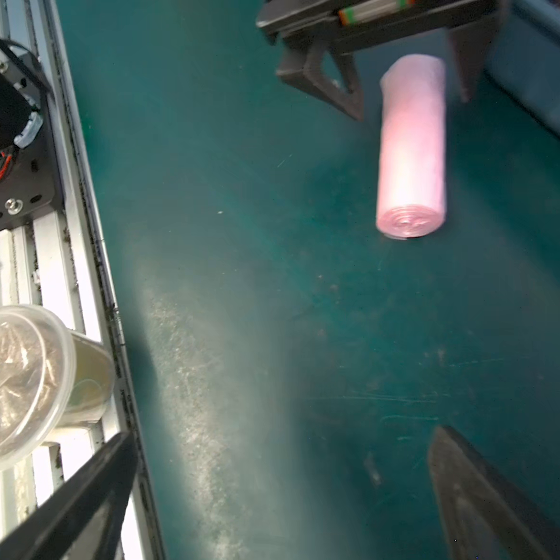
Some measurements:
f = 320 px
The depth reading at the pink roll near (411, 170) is 8.4 inches.
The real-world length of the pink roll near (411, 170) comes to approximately 5.2 inches.
